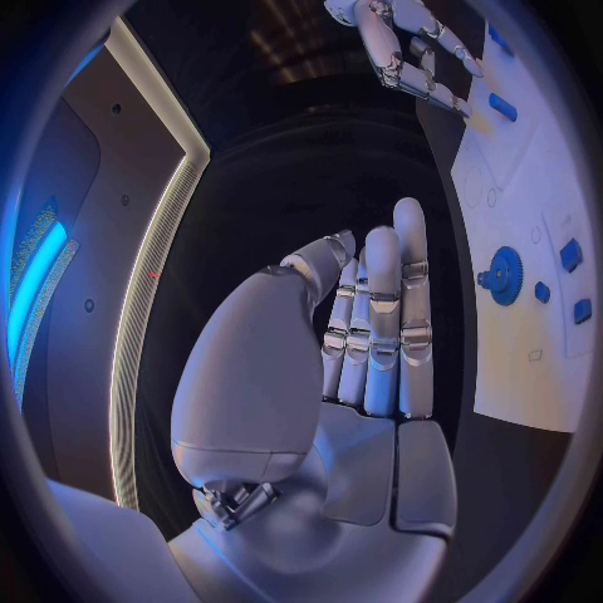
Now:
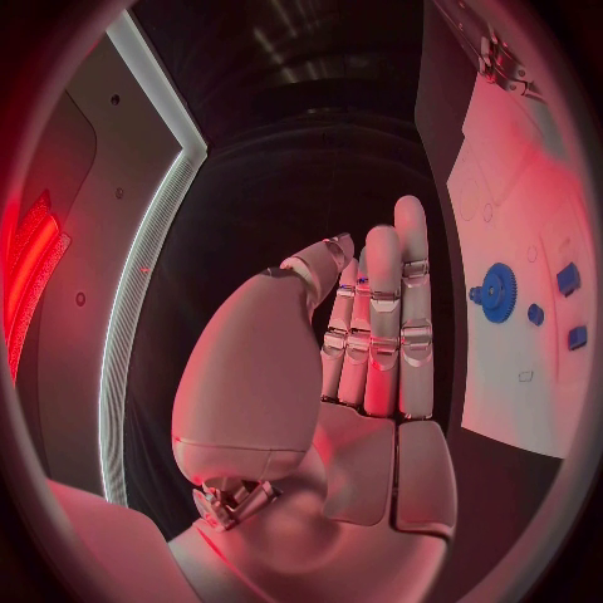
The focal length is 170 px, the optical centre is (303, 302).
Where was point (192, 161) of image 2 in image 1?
[196, 165]
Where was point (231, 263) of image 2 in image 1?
[238, 262]
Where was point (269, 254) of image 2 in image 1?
[273, 251]
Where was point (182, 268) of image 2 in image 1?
[190, 270]
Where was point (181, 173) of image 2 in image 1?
[185, 178]
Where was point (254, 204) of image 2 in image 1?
[259, 203]
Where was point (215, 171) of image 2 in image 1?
[219, 174]
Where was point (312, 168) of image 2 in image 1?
[315, 165]
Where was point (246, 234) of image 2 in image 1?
[253, 233]
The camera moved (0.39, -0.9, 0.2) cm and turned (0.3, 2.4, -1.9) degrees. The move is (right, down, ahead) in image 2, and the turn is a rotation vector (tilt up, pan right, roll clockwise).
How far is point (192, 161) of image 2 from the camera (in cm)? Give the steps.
In image 1: (196, 165)
Lens distortion: too large to triangulate
Depth ≈ 126.2 cm
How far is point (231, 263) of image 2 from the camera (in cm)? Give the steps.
In image 1: (238, 262)
Lens distortion: too large to triangulate
Depth ≈ 73.1 cm
